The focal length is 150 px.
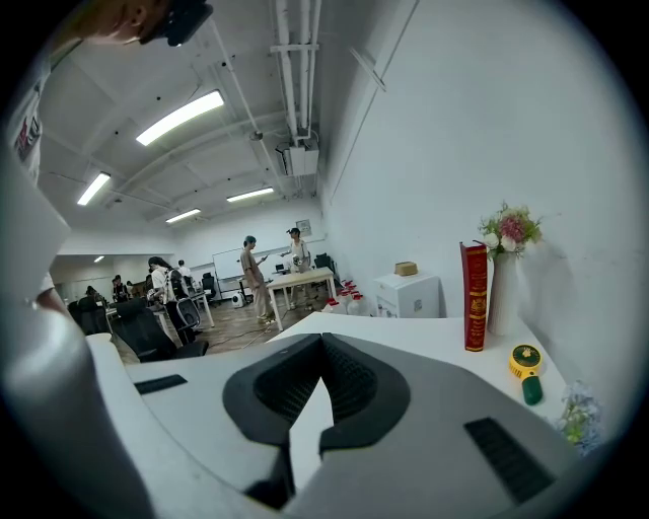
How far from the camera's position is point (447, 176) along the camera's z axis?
1.784ft

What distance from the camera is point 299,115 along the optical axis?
1577mm

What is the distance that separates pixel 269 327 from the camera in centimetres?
243.4

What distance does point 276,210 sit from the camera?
193.45 inches

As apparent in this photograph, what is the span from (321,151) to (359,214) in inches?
83.30

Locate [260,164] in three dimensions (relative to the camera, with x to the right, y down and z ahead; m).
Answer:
(-1.500, -2.238, 3.239)

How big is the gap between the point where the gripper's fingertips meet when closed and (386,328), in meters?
0.529

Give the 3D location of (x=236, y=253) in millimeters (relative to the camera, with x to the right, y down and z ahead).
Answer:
(-2887, -112, 4806)

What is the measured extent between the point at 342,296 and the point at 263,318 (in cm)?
172.7

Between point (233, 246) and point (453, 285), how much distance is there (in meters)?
5.574

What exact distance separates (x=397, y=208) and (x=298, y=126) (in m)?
1.894

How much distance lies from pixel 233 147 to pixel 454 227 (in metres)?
3.647

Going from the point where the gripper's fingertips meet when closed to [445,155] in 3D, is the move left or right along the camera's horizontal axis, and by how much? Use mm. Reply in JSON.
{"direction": "right", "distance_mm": 569}

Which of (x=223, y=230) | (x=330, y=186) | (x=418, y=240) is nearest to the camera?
(x=418, y=240)

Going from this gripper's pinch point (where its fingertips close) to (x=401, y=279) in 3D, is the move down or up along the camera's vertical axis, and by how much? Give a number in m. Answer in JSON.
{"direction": "down", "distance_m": 0.068}

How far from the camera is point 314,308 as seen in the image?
2.974 meters

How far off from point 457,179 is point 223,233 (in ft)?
19.186

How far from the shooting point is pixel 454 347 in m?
0.312

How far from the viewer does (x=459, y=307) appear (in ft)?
1.992

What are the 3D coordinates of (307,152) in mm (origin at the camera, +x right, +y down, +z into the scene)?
(-259, -1874, 2431)

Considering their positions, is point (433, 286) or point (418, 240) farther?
point (418, 240)

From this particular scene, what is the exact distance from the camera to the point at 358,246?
6.861 ft

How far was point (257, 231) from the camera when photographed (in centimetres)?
486.7

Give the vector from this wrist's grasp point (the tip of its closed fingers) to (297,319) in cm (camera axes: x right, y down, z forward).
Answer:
(-43.0, 105.8, 248.9)

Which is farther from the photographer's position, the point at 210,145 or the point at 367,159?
the point at 210,145

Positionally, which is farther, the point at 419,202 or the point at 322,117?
the point at 322,117

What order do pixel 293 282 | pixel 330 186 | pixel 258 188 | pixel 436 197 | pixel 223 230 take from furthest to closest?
pixel 223 230, pixel 258 188, pixel 330 186, pixel 293 282, pixel 436 197
